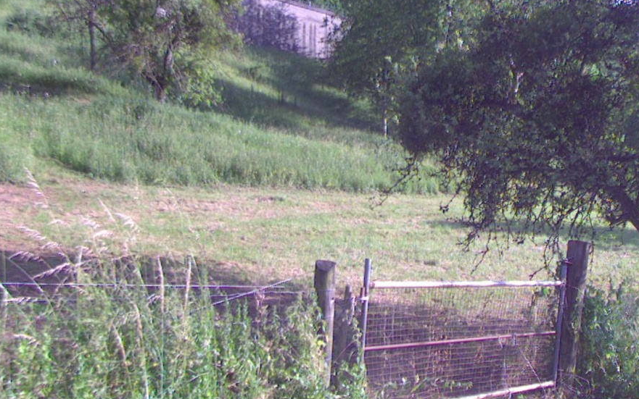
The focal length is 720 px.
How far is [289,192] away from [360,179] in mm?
5173

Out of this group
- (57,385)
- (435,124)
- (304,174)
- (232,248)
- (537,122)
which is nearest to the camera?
(57,385)

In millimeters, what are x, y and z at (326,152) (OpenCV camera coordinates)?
(343, -2052, 33613)

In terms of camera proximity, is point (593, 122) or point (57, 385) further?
point (593, 122)

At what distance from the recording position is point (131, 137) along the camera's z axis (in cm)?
2805

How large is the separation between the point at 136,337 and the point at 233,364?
2.21 ft

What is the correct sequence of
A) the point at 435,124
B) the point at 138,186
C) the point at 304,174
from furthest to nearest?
the point at 304,174
the point at 138,186
the point at 435,124

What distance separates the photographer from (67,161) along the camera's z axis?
25906 mm

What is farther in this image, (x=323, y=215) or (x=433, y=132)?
(x=323, y=215)

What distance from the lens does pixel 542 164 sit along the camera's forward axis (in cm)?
1060

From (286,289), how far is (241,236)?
5673 millimetres

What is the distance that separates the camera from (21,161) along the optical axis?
2405 centimetres

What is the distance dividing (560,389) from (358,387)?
7.41ft

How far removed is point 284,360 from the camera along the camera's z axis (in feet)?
17.0

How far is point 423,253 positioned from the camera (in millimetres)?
18711

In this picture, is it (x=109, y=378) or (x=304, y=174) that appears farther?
(x=304, y=174)

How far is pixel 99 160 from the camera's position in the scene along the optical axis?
25886 millimetres

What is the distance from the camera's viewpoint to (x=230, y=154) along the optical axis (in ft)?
96.3

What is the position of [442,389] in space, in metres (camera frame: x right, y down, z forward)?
(1.29, 1.92, 7.33)

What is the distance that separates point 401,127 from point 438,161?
6.06ft

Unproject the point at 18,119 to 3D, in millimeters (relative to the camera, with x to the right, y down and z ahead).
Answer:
(-10685, -2677, 27030)

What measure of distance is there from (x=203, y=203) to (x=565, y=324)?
16624 mm

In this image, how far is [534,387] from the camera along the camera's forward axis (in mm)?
7533
